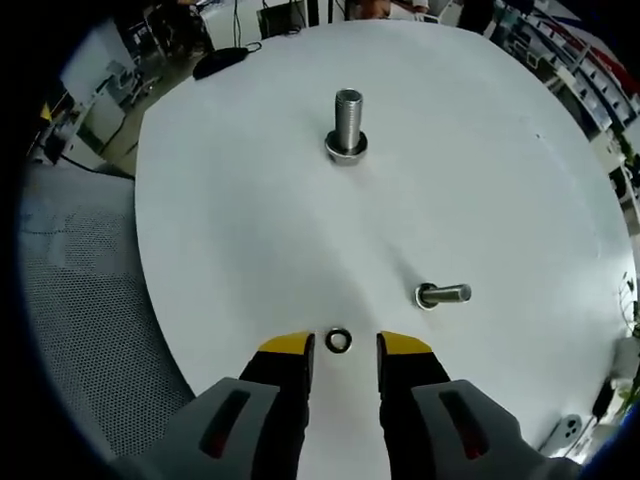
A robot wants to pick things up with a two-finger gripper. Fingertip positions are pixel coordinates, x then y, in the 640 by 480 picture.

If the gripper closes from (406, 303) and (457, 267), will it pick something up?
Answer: Yes

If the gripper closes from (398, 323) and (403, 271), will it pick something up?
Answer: No

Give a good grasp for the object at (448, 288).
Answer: [[440, 270], [440, 320]]

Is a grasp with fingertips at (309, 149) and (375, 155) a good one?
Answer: No

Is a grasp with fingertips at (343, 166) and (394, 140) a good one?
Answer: No

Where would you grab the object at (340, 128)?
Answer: [[318, 123], [378, 131]]

